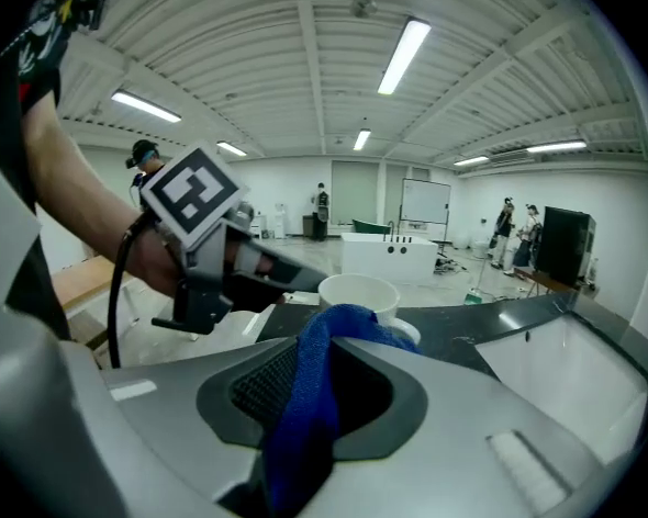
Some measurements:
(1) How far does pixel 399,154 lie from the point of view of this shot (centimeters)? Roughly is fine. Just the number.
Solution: 428
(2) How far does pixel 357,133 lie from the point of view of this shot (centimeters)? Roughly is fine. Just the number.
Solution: 338
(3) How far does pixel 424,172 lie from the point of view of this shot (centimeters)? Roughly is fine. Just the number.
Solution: 464
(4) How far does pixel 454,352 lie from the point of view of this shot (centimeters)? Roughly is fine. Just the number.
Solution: 17
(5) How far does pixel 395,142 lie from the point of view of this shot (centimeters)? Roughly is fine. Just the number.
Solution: 355
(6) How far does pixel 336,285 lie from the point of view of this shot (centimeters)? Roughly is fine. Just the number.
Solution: 16
